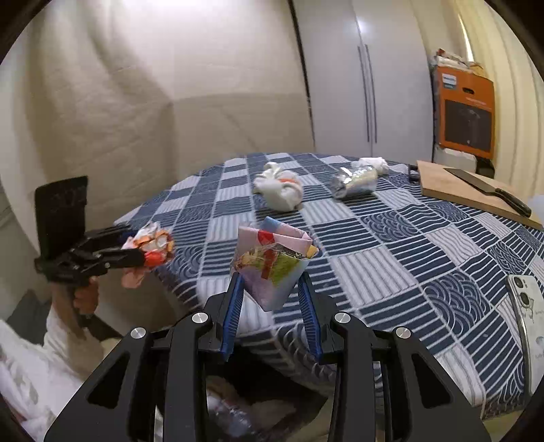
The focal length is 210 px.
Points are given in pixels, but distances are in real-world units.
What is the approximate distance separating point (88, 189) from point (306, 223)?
1.801ft

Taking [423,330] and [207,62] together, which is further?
[207,62]

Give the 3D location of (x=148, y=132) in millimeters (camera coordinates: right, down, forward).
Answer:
(-337, -268, 480)

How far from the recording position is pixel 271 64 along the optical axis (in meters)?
0.850

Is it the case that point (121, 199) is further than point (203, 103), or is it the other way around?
point (203, 103)

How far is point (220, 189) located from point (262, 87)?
62.8 cm

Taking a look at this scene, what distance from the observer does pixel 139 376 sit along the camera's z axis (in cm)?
4.5

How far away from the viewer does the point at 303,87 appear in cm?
112.6

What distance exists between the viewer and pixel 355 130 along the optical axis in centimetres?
140.4

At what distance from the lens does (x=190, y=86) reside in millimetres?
522

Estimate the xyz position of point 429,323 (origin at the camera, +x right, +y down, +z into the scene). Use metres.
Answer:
(0.141, 0.084, 0.126)

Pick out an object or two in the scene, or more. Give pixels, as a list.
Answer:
- knife (490, 192)
- phone (527, 313)
- bin (238, 415)
- wooden cutting board (473, 190)

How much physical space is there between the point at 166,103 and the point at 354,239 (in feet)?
1.955

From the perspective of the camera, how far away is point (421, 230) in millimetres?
238

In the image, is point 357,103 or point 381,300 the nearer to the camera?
point 381,300

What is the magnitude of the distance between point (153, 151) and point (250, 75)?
551 mm

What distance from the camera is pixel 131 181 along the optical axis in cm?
49.4

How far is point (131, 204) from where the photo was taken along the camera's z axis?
0.513 meters
